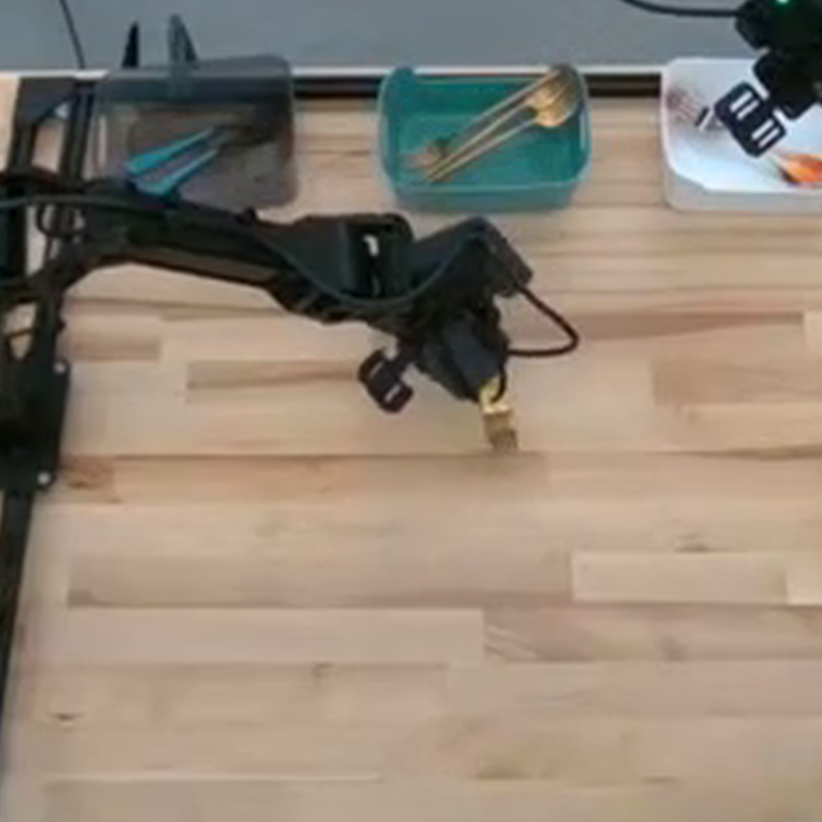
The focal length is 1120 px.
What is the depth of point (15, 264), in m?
0.71
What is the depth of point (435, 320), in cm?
93.3
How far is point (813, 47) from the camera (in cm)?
84.3
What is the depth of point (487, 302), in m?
0.99
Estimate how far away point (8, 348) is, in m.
0.92
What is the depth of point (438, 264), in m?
0.86
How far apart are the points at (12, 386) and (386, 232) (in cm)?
33.5
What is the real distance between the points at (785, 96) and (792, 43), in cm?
5.3
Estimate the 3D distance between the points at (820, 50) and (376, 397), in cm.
47.2
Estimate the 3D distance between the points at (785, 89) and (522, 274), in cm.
26.5
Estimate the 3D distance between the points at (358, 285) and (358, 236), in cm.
4.4
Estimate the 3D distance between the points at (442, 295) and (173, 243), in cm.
22.4
